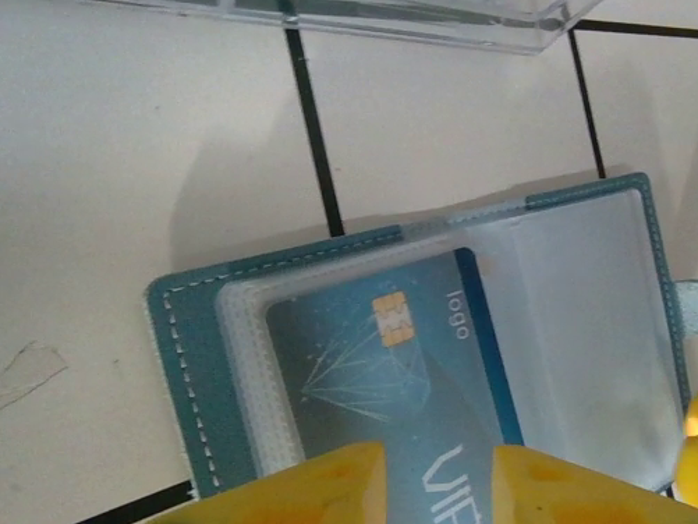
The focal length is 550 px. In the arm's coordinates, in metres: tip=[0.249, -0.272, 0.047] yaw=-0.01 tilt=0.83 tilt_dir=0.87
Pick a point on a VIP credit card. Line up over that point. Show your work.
VIP credit card: pixel (392, 379)
Spot straight below the gripper: (360, 448)
Offset right in the image ~ 0.008 m
Offset up in the image ~ 0.014 m
Image right, in the arm's axes = (cos(yaw), sin(yaw)) = (cos(-0.01), sin(-0.01)) = (1.000, -0.010)
Image up, in the arm's axes = (-sin(yaw), cos(yaw)) = (0.010, 1.000)
Move = offset right * image right + offset up * image up = 0.008 * (1.000, -0.010) + 0.014 * (0.010, 1.000) = (0.008, 0.014) m
New position = tip + move = (0.249, -0.272) + (0.008, 0.014) = (0.257, -0.258) m
Length of the move = sqrt(0.008**2 + 0.014**2) = 0.016 m
Lined up before moving (within 0.02 m)? 0.016 < 0.02, so yes
